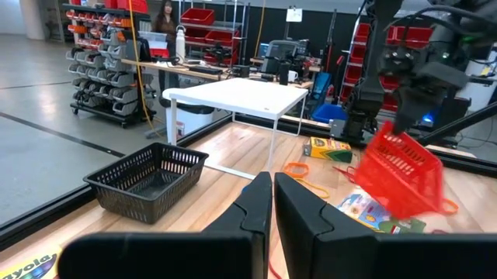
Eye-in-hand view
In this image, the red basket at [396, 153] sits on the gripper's right.
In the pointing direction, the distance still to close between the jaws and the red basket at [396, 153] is 30 centimeters.
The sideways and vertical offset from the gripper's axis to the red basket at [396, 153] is 24 centimeters to the right and 11 centimeters down.
